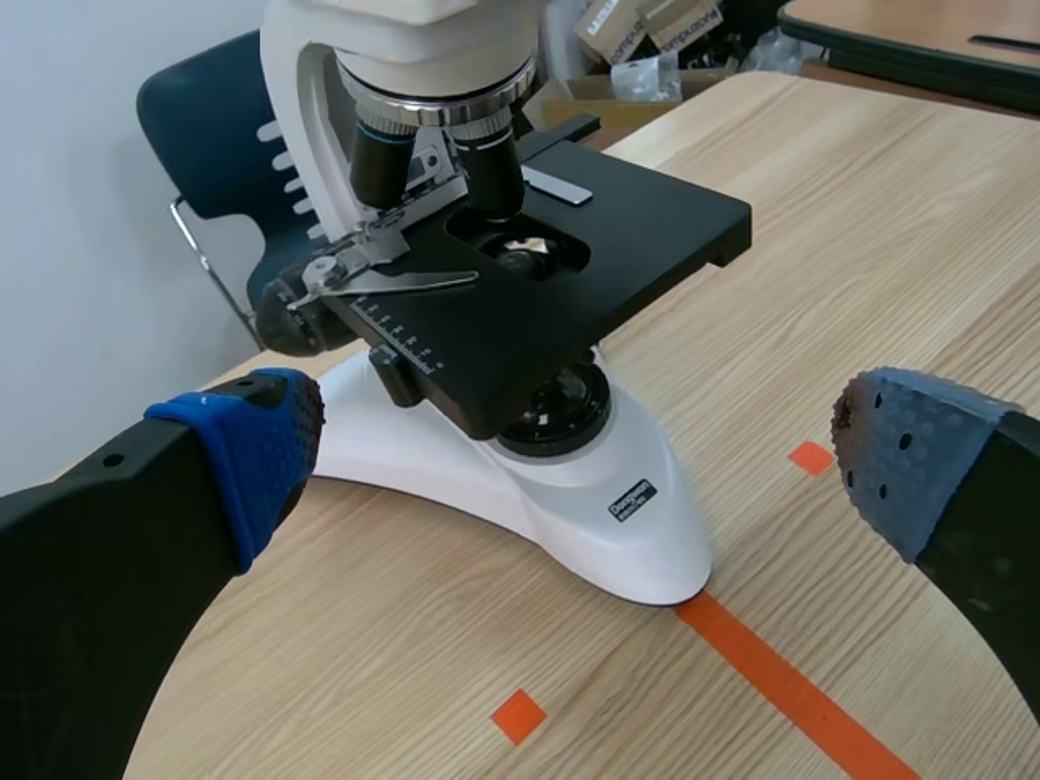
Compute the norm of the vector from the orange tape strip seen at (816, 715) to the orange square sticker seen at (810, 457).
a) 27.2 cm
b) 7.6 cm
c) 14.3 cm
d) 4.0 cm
c)
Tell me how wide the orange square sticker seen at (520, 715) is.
2.0 cm
